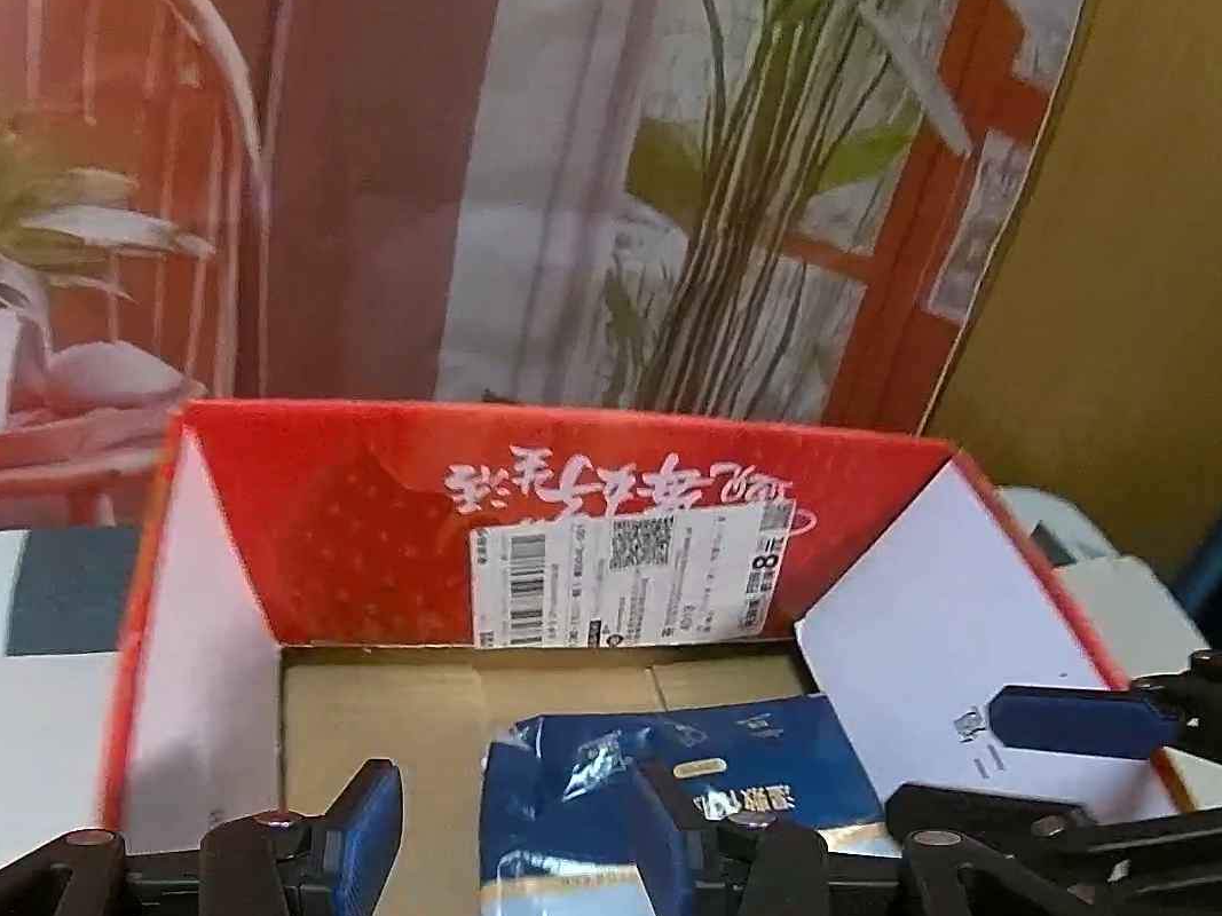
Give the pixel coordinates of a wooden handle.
Not in the image
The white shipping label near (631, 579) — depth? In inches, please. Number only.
13.4
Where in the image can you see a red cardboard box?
(345, 516)
